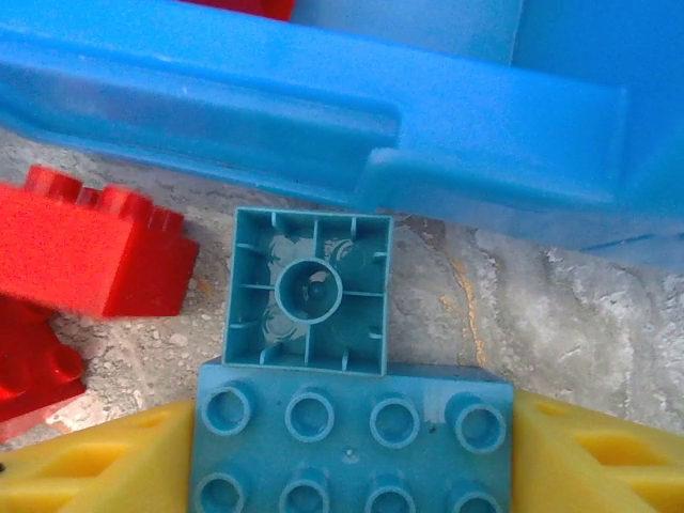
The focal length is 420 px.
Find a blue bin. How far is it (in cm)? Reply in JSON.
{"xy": [526, 120], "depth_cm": 5.0}
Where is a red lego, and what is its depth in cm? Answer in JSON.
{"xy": [83, 250], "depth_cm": 7.6}
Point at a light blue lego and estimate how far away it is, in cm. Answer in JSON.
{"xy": [414, 438], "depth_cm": 7.6}
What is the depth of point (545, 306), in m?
0.103
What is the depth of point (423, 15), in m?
0.108
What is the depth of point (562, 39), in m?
0.075
